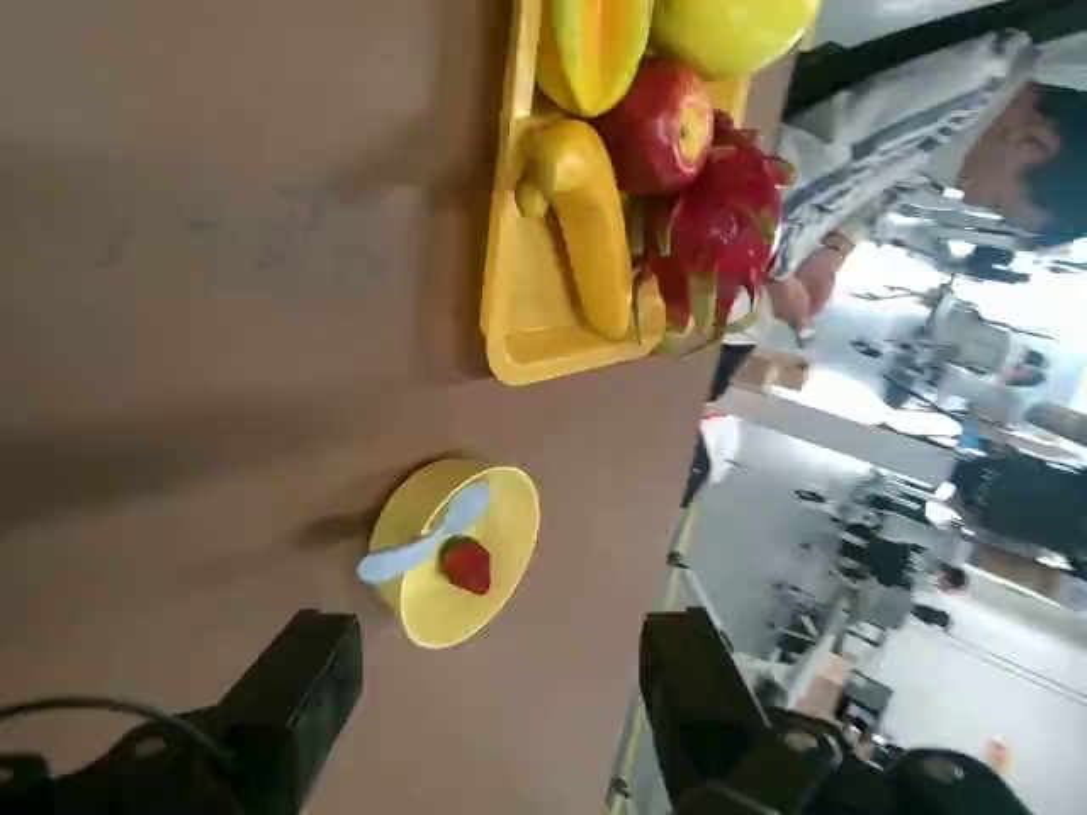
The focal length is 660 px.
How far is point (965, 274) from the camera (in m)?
4.921
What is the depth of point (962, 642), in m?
5.798
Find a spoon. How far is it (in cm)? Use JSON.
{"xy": [393, 562], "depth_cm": 32.1}
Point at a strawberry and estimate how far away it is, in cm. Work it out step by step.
Pixel: (467, 566)
Endpoints: (456, 586), (478, 542)
Span in pixels = sqrt((478 - 456)^2 + (586 - 542)^2) = 49 px
Physical span ≈ 3.2 cm
Depth = focal length * physical span / span in pixels = 660 * 3.2 / 49 = 43.1 cm
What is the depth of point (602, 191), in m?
0.377
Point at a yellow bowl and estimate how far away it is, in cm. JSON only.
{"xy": [495, 518], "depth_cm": 44.5}
